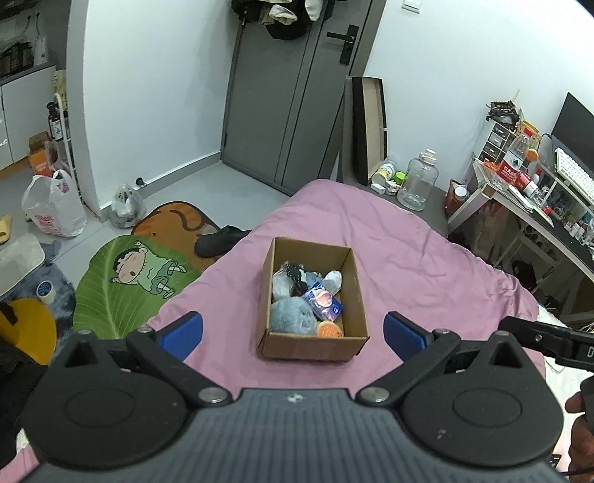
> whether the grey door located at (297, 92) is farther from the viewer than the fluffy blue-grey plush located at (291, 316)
yes
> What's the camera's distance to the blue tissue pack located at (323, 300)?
49.9cm
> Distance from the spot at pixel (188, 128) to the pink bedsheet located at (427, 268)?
140.4cm
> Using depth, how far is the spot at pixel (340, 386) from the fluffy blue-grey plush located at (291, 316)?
15.3cm
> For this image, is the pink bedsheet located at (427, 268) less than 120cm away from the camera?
yes
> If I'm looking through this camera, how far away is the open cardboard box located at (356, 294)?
46.4cm
